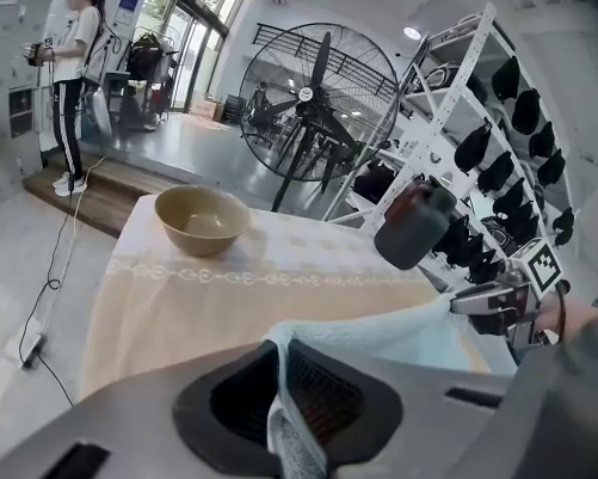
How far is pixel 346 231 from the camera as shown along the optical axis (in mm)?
467

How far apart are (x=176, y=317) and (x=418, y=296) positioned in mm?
469

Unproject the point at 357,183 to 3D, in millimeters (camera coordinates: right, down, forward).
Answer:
(738, -705, 2211)

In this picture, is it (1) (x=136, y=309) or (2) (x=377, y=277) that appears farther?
(2) (x=377, y=277)

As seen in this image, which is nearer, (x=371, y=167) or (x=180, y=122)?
(x=371, y=167)

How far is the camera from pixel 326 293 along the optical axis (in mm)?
255

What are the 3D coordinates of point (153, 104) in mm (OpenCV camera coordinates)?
(-2422, -2415, 2142)

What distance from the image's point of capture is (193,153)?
5.995 ft

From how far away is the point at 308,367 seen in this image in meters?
0.081

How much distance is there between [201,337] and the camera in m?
0.132

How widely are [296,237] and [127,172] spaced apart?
1.712 m

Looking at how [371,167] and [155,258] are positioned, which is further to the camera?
[371,167]

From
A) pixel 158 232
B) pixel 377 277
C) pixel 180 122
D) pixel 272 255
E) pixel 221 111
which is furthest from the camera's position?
pixel 221 111

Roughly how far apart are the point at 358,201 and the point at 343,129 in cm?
56.3

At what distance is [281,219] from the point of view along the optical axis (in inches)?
14.38

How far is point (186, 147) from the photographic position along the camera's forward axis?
190.8 centimetres

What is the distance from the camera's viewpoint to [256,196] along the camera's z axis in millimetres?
1608

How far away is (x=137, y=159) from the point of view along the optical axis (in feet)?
4.001

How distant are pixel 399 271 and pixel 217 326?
436 mm

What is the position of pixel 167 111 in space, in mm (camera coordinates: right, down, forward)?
(-2471, -2571, 2598)

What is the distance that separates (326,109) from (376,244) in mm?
685

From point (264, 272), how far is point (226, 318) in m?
0.084

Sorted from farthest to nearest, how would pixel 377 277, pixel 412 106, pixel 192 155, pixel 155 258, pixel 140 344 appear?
pixel 192 155, pixel 412 106, pixel 377 277, pixel 155 258, pixel 140 344
